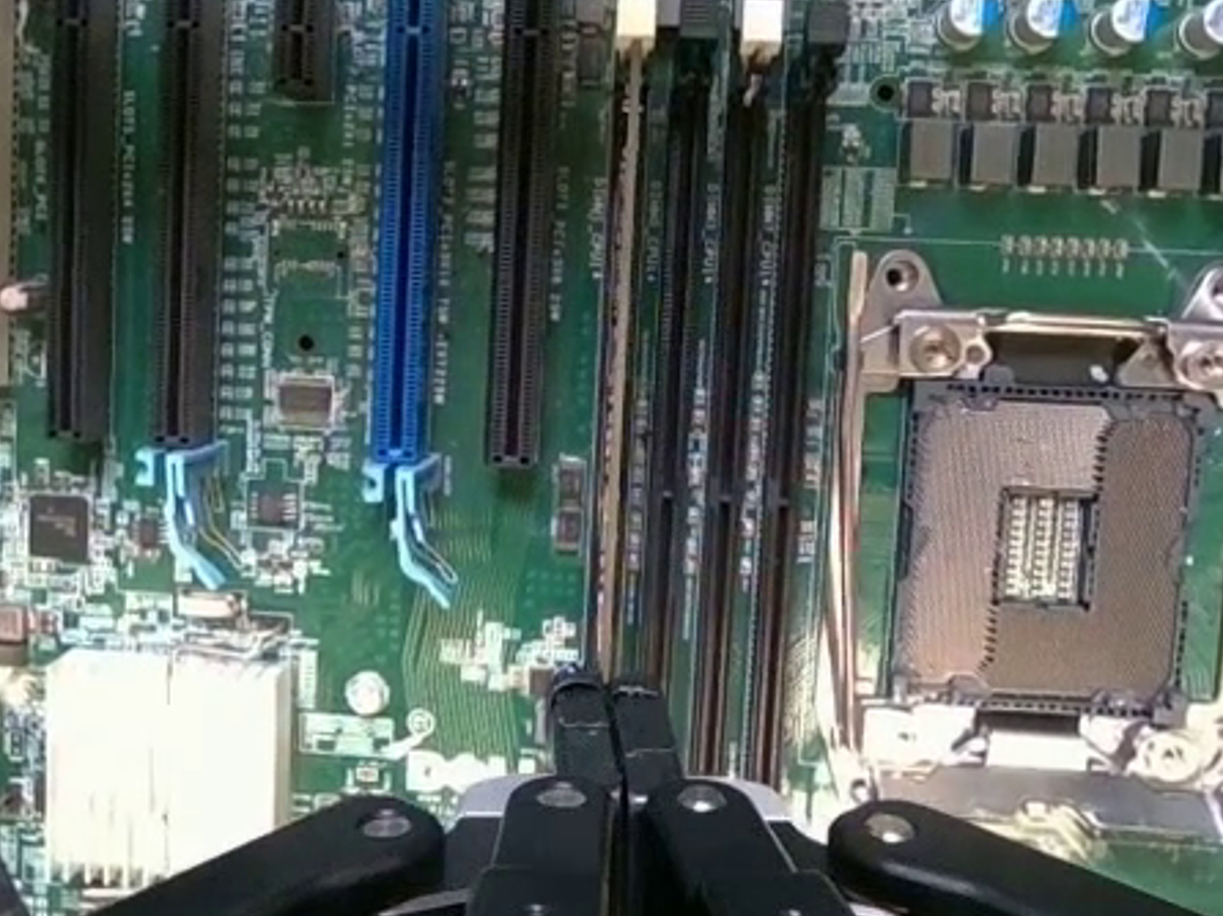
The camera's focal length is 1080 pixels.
**Question:** 30 mm of clearance, enough for the empty processor socket at (1046, 544)? Reply YES or NO.
**Answer:** NO

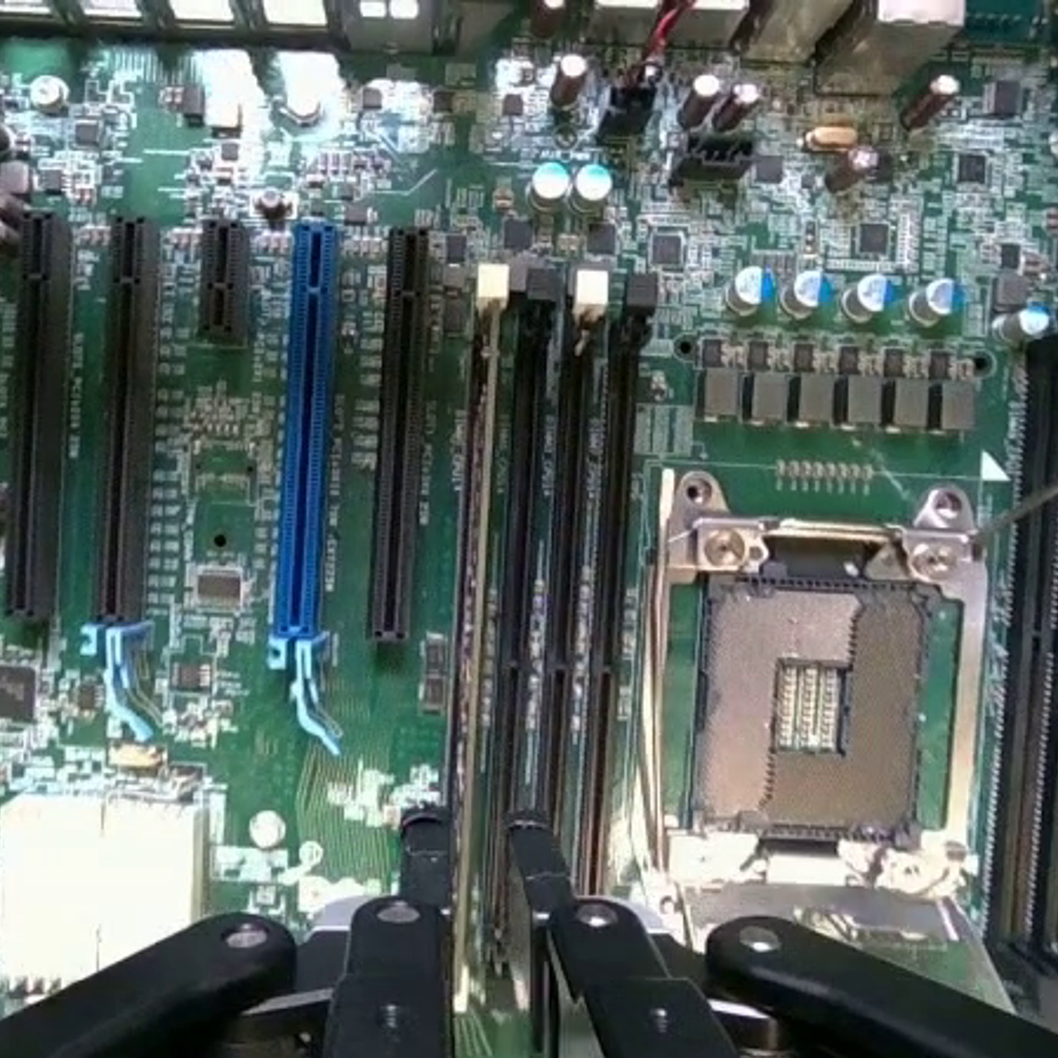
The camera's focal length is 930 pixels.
**Question:** 40 mm of clearance, enough for the open processor socket at (807, 710)? Reply YES or NO.
**Answer:** NO

